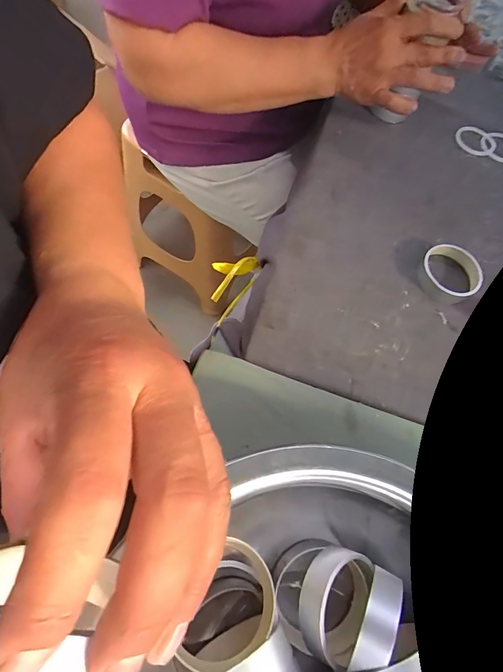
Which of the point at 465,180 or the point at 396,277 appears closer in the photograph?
the point at 396,277

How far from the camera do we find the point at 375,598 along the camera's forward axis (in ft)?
0.739

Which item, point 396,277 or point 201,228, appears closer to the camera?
point 396,277

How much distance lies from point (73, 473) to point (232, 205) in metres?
0.568

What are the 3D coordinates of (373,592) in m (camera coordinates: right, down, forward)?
(0.079, 0.165, 0.228)

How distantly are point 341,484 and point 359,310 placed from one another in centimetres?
18.0

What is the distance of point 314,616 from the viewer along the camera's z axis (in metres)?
0.227

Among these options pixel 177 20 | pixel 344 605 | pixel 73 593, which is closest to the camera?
pixel 73 593

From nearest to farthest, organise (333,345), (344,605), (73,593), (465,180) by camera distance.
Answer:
(73,593)
(344,605)
(333,345)
(465,180)

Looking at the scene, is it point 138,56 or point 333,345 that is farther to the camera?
point 138,56

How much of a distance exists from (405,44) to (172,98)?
0.269 m

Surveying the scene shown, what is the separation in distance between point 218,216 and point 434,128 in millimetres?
364

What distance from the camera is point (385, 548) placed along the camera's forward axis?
0.262 m

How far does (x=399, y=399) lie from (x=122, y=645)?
288mm

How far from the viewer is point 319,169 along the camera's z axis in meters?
0.424

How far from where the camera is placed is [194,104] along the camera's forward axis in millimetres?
439

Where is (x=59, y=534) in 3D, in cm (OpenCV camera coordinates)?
(-4.7, 4.8, 8.6)

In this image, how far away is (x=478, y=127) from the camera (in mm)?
476

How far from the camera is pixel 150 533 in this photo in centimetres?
9.7

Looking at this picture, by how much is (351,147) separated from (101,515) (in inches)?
18.64

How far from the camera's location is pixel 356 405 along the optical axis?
0.324 metres

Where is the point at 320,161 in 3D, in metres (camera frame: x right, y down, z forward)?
(0.083, -0.210, 0.428)

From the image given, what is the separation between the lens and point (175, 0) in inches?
14.35
